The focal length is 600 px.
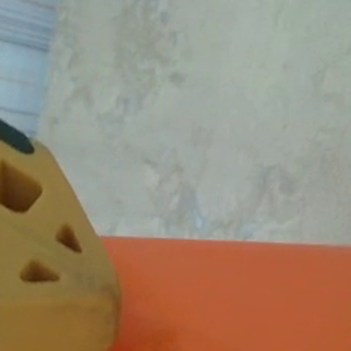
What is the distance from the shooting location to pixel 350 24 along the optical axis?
288mm

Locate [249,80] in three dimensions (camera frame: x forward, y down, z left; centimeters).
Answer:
(34.9, -5.4, -4.3)

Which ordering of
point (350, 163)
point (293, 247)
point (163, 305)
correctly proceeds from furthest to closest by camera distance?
1. point (350, 163)
2. point (293, 247)
3. point (163, 305)

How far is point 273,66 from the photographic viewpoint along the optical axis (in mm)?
332

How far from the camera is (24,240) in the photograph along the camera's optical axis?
0.329ft

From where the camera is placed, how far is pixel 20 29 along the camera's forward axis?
0.672 m

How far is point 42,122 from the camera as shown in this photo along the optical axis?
2.108 ft

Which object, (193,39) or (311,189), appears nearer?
(311,189)

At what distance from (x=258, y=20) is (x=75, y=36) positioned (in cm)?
28.2

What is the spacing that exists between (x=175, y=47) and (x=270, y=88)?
0.114 meters

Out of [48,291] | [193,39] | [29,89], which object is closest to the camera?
[48,291]

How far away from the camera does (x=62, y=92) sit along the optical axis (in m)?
0.604

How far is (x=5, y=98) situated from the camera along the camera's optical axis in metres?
0.676

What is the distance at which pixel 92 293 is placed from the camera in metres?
0.098

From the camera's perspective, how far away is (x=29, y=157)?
116 millimetres

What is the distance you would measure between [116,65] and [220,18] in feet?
0.474

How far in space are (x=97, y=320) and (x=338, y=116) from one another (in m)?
0.214

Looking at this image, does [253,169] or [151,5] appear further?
[151,5]

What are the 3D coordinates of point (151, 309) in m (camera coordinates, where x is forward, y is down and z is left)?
(0.135, 0.031, 0.006)

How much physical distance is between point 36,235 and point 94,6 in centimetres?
48.7

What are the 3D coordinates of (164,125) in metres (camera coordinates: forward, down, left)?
(0.424, -0.034, 0.007)

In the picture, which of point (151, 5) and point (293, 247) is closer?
point (293, 247)

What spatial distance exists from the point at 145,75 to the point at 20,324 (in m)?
0.378
